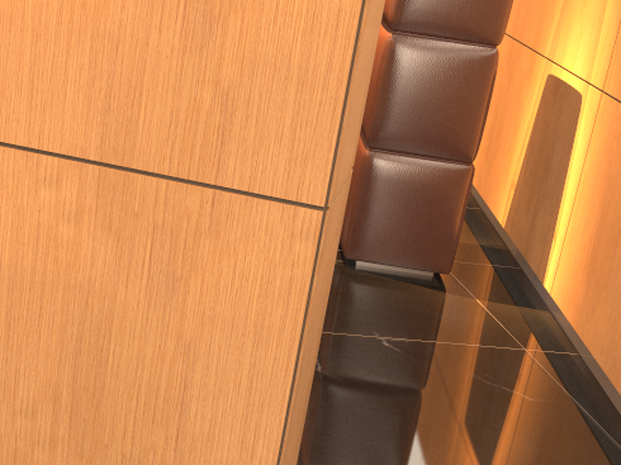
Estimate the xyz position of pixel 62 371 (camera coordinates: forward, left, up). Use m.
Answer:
(2.24, 0.50, -0.28)

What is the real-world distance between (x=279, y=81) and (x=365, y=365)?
1.98 meters

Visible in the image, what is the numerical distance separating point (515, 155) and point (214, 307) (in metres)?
3.62

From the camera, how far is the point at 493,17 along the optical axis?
4577mm

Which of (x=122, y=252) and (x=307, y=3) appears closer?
(x=307, y=3)

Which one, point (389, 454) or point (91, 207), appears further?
point (389, 454)

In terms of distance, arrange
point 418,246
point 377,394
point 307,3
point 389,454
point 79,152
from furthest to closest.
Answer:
point 418,246 → point 377,394 → point 389,454 → point 79,152 → point 307,3

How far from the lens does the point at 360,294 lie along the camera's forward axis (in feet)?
14.9

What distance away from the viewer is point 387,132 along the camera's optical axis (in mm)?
4695

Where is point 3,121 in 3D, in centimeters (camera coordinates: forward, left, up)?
(212, 59, 22)

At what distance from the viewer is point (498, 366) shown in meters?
4.06

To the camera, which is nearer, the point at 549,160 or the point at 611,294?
the point at 611,294

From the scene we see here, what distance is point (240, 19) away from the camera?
6.59ft

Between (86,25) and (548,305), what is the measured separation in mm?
3181

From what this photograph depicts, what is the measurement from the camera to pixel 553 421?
12.1ft

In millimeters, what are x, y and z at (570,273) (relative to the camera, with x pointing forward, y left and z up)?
(4419, -987, -156)

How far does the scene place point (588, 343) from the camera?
410 centimetres

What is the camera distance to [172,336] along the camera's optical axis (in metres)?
2.19

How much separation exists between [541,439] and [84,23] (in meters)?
2.13

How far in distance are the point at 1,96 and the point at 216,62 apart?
428mm

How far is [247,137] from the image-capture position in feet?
6.76

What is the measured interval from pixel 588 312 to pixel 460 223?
84 cm

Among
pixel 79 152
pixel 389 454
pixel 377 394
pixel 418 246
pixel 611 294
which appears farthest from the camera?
pixel 418 246
